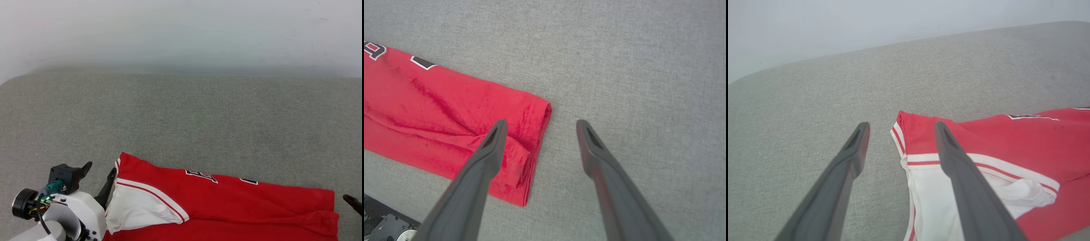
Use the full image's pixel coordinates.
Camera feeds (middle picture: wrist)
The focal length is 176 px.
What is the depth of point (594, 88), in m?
0.18
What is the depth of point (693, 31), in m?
0.18
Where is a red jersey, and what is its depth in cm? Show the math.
Position in the image: (418, 105)
Edges: (399, 161), (435, 64)
Size in the image = sqrt((435 - 399)^2 + (161 - 64)^2) = 103 px
Actual size ≈ 12.4 cm
Depth = focal length * actual size / size in the image = 176 * 12.4 / 103 = 21.2 cm
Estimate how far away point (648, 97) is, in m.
0.17
